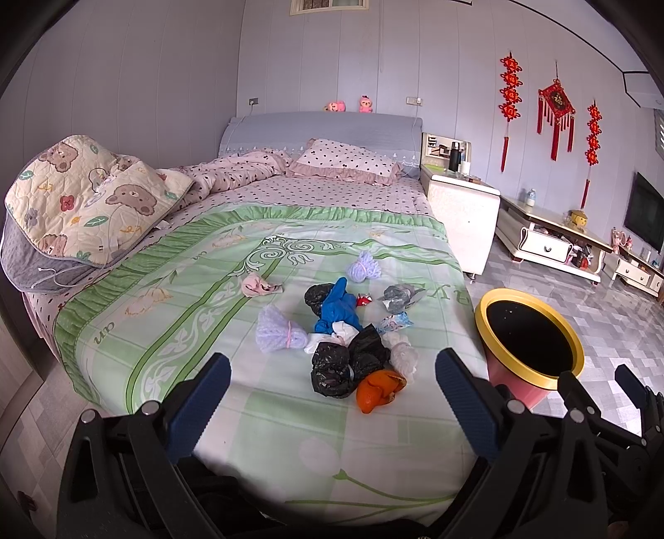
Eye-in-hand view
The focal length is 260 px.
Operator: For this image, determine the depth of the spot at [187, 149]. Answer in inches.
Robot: Around 73.0 in.
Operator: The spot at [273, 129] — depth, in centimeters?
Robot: About 212.8 cm.
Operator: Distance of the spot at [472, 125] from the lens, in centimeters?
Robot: Roughly 187.3 cm.
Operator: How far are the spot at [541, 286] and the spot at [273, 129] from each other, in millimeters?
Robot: Estimated: 2753 mm.
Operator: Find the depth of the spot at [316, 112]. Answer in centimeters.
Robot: About 209.9 cm from the camera.
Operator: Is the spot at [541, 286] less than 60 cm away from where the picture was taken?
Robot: No
